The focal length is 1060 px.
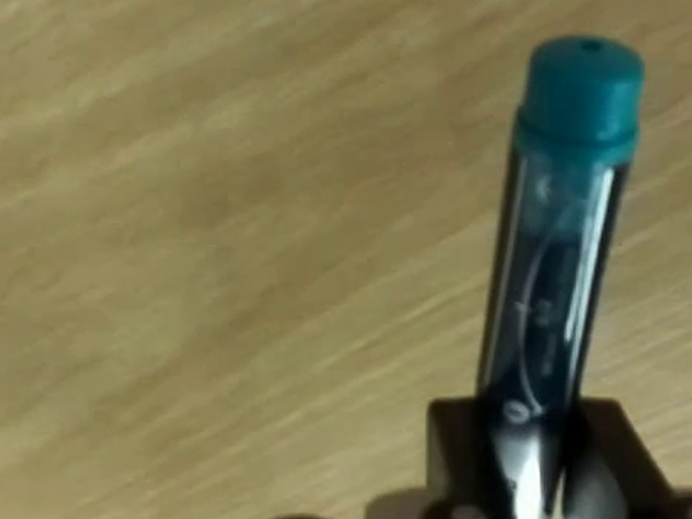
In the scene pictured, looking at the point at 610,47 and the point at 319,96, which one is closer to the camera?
the point at 610,47

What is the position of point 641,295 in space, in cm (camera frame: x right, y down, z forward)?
(6.0, 0.7, 21.7)

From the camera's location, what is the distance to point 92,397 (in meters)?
0.22

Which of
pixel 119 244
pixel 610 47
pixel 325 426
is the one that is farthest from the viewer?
pixel 325 426

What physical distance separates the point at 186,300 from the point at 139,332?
0.01 m

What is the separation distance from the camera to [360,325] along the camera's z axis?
0.22 meters

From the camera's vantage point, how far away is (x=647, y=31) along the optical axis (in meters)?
0.19

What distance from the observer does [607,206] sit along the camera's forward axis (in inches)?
5.61

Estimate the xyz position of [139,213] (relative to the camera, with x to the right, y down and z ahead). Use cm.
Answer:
(-3.9, -0.8, 20.2)

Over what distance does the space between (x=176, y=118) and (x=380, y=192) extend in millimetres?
40

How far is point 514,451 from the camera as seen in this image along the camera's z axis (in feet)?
0.52

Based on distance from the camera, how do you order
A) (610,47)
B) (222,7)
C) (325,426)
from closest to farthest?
1. (610,47)
2. (222,7)
3. (325,426)

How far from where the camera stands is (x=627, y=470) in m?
0.14

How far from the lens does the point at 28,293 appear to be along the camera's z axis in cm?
20.9

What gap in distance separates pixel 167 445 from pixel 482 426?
9.7 centimetres

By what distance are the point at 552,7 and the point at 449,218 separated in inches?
1.68

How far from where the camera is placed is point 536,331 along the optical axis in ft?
0.49

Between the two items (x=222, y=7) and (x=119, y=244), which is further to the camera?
(x=119, y=244)

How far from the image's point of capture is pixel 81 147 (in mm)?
195

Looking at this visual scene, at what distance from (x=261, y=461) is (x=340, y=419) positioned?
0.069 feet

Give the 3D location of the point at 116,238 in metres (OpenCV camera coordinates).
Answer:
(-0.044, -0.004, 0.204)

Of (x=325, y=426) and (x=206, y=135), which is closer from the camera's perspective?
(x=206, y=135)
